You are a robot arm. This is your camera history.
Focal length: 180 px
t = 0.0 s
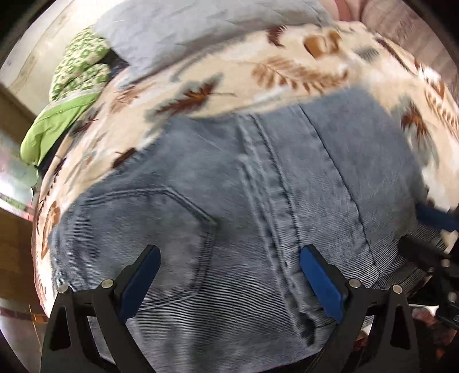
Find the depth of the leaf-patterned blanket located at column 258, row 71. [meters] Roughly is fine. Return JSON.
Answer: {"value_m": 0.23}
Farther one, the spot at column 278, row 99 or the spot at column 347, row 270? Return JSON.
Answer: {"value": "spot at column 278, row 99"}
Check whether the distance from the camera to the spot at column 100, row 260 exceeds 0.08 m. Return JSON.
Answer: {"value": true}
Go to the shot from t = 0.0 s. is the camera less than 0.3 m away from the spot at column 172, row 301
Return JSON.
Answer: {"value": true}
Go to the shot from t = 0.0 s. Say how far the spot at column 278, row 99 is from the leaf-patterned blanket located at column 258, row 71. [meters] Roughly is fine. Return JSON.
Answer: {"value_m": 0.09}
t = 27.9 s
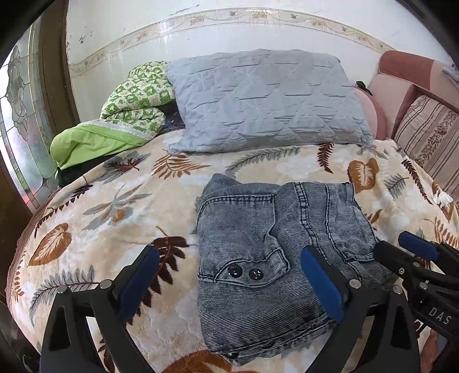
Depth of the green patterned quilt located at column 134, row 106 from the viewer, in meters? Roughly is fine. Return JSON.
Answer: {"value_m": 0.47}
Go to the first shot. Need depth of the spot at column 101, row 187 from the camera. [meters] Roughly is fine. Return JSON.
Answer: {"value_m": 0.15}
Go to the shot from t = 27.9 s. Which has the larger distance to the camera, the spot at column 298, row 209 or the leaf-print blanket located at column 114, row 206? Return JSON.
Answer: {"value": "leaf-print blanket located at column 114, row 206"}
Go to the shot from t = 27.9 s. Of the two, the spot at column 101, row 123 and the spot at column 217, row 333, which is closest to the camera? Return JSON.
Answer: {"value": "spot at column 217, row 333"}
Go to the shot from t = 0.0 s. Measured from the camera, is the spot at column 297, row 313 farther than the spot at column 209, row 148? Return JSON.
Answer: {"value": false}
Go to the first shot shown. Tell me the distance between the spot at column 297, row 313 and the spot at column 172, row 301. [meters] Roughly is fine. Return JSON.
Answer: {"value_m": 0.09}
